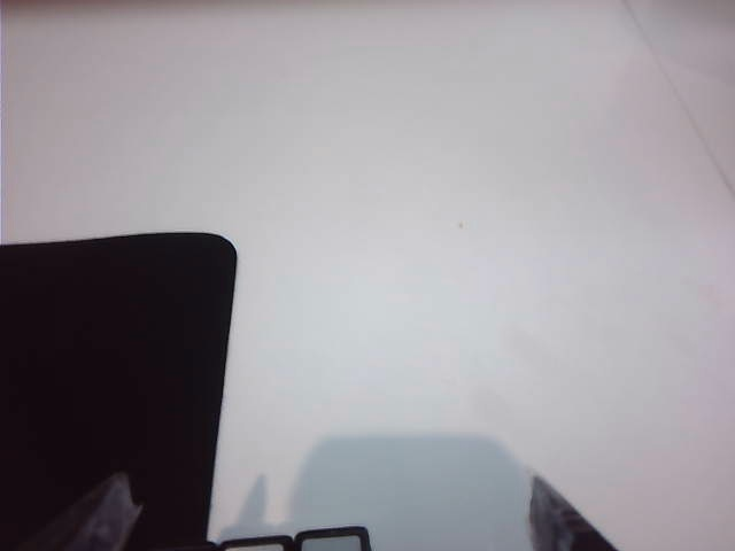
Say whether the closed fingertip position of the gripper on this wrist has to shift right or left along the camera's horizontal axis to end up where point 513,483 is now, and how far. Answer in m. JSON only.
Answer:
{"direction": "right", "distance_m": 0.061}

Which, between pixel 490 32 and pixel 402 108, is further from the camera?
pixel 490 32

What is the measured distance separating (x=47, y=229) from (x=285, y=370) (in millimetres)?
147

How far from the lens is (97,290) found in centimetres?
24.0

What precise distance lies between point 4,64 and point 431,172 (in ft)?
0.941

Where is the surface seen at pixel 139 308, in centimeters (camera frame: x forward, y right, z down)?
(23.4, -10.5, 1.5)

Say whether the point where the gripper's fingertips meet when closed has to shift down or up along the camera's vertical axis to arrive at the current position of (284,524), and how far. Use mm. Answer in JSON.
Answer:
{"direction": "down", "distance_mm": 53}

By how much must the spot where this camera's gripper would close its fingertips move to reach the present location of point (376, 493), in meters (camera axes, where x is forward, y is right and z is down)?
(0.098, 0.010, 0.044)

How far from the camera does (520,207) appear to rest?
26.9 cm

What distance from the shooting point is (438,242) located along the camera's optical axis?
257 mm

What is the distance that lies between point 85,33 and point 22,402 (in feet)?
0.863

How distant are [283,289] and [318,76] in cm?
15.6

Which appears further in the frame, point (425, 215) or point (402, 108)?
point (402, 108)

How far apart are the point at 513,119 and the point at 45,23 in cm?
32.5

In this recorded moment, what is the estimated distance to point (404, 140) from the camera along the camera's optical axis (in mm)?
296

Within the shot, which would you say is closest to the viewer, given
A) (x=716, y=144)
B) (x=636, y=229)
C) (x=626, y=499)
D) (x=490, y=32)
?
(x=626, y=499)

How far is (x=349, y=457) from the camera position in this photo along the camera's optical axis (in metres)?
0.201

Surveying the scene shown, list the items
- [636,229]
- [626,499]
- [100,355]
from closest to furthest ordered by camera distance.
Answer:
[626,499] → [100,355] → [636,229]

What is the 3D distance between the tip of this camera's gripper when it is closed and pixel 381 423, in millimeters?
115

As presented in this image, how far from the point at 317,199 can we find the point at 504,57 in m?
0.163

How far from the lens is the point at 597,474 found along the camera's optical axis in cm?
19.7

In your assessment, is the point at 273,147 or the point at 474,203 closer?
the point at 474,203

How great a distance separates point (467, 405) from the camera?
0.212 meters

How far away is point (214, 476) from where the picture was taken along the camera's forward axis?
19.7cm

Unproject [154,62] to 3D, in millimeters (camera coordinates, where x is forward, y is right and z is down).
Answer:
(336, -140, -135)

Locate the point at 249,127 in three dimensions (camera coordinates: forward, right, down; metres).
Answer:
(0.302, -0.072, -0.084)

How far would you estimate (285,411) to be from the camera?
211 millimetres
